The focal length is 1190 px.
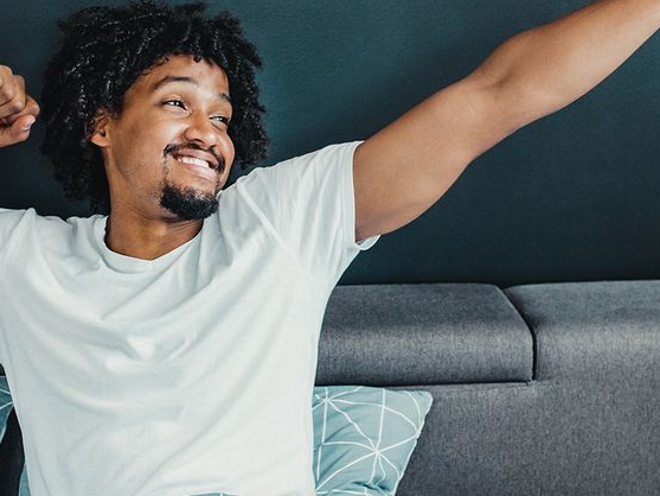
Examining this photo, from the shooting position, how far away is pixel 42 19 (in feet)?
6.63

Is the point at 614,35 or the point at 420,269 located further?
the point at 420,269

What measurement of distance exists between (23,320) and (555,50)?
0.85 meters

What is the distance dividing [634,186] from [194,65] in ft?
2.81

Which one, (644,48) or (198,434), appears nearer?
(198,434)

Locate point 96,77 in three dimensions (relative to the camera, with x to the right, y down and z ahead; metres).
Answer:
(-0.36, -0.27, 1.86)

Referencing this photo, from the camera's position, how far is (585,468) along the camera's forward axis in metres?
1.99

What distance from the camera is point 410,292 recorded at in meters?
2.10

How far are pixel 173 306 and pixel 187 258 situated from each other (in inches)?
3.4

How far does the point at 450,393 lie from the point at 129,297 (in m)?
0.56

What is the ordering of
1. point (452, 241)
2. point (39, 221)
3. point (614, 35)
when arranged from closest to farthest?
point (614, 35)
point (39, 221)
point (452, 241)

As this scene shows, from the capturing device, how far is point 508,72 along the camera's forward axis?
5.33 feet

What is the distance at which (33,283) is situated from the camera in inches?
68.6

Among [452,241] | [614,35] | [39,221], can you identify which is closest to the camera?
[614,35]

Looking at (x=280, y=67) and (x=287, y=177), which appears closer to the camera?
(x=287, y=177)

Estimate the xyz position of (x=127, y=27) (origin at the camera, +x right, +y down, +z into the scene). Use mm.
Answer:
(-319, -346, 1866)

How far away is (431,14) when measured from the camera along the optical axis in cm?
206

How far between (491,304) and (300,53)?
543 mm

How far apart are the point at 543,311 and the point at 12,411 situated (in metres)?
0.89

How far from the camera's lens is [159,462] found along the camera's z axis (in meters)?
1.66

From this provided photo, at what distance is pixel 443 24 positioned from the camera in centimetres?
207

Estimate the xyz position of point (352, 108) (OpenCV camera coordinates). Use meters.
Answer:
(0.04, -0.25, 2.09)

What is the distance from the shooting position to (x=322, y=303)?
1.75 m
